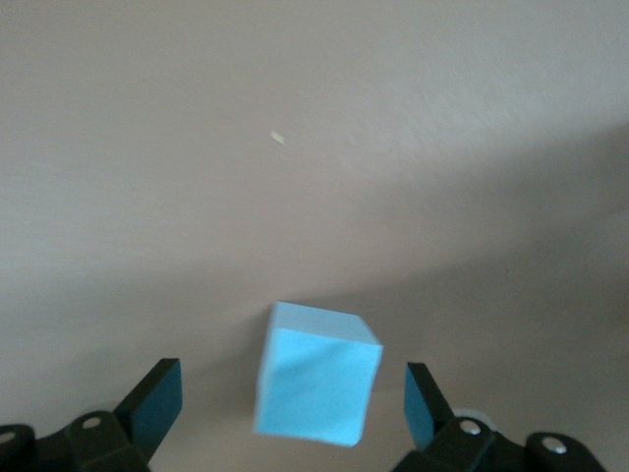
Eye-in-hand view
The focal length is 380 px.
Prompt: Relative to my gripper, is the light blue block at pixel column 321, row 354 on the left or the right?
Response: Right.

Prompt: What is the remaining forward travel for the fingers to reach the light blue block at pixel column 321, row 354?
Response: ~0.032 meters.

